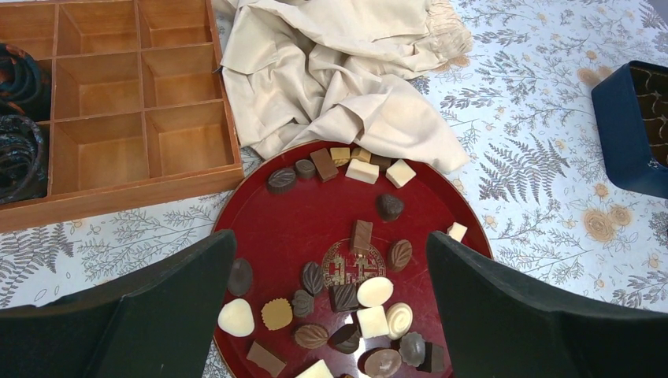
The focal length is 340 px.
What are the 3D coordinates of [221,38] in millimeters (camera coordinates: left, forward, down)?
(157, 463, -212)

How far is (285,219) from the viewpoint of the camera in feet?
1.217

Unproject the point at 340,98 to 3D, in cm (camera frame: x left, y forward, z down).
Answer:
(-0.6, 40.0, -11.1)

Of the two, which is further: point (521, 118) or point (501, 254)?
point (521, 118)

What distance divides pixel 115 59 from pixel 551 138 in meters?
0.573

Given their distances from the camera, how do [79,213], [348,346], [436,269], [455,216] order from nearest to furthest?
1. [436,269]
2. [348,346]
3. [79,213]
4. [455,216]

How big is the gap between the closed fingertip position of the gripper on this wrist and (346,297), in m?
0.205

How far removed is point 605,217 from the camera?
1.447 feet

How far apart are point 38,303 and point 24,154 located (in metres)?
0.142

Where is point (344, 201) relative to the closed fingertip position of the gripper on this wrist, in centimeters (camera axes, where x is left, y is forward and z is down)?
(-1.2, 24.0, -0.8)

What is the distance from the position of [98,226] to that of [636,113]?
661mm

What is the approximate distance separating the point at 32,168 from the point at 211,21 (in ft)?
0.827

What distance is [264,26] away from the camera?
39.1 centimetres

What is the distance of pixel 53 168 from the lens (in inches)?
12.39

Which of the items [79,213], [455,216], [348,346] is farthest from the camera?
[455,216]

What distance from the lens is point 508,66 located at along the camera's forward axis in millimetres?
526

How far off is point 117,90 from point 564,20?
71.8cm

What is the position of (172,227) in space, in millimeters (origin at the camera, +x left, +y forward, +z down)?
(172, 355, 37)

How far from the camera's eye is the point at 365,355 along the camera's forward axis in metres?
0.321

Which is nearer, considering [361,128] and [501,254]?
[361,128]

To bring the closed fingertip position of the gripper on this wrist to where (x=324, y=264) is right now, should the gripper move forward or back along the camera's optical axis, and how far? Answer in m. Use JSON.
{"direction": "forward", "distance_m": 0.209}

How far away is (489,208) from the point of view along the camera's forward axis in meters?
0.421

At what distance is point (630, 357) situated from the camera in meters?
0.051

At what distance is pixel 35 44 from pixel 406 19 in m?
0.472

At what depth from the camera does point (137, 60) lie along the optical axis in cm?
37.9

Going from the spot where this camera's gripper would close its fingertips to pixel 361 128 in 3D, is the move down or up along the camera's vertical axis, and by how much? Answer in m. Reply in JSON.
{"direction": "up", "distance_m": 0.088}
